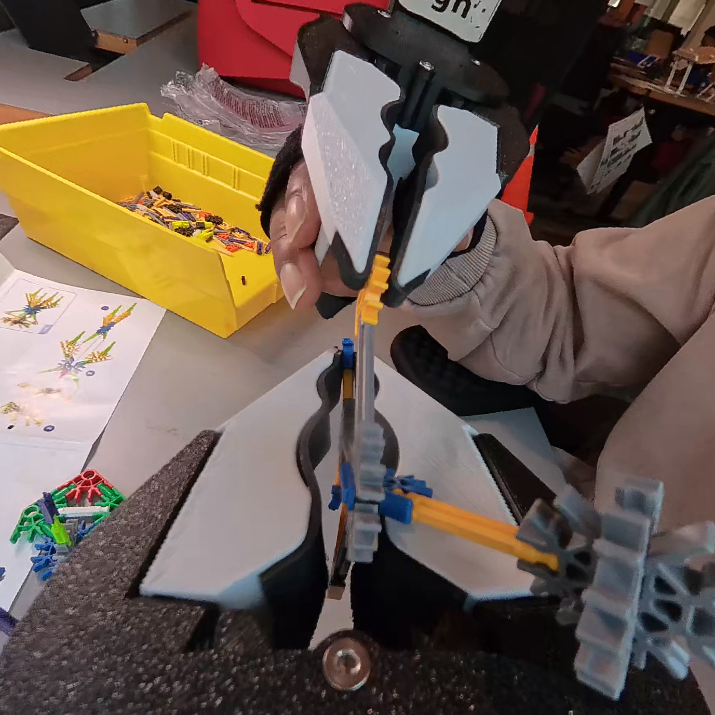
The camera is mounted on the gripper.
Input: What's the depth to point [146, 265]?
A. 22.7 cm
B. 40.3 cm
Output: B
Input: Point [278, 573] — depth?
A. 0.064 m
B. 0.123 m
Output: A
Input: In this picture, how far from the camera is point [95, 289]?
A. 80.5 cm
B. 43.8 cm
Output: B
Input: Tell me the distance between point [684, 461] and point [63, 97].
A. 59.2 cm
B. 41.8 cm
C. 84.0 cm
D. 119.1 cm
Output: C
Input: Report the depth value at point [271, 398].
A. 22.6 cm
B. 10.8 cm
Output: B
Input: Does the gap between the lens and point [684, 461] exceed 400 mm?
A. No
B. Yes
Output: A
